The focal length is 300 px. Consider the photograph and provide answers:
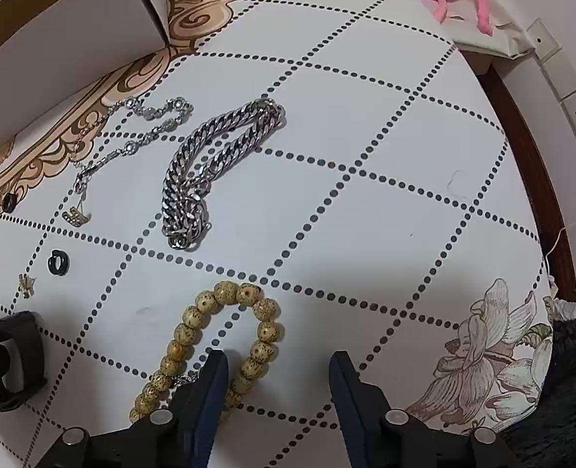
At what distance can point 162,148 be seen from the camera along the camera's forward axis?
5.36 inches

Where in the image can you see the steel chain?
(216, 163)

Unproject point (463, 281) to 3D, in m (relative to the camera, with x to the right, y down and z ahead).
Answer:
(0.082, 0.019, 0.124)

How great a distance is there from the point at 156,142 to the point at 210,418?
126 millimetres

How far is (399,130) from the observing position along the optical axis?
13.6 centimetres

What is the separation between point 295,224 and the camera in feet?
0.423

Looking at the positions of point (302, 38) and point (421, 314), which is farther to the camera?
point (302, 38)

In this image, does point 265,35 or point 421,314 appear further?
point 265,35

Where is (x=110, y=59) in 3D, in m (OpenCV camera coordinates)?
(-0.102, -0.109, 0.137)

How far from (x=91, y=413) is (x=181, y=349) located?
0.071 m

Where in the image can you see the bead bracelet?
(226, 341)

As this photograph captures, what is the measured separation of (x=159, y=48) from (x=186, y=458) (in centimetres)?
19.8

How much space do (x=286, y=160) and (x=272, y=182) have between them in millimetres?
12

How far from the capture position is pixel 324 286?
0.125 metres

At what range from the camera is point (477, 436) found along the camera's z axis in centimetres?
5.8

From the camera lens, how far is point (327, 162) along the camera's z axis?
0.134 metres

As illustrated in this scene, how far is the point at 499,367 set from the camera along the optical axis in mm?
117

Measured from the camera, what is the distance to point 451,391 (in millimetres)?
115
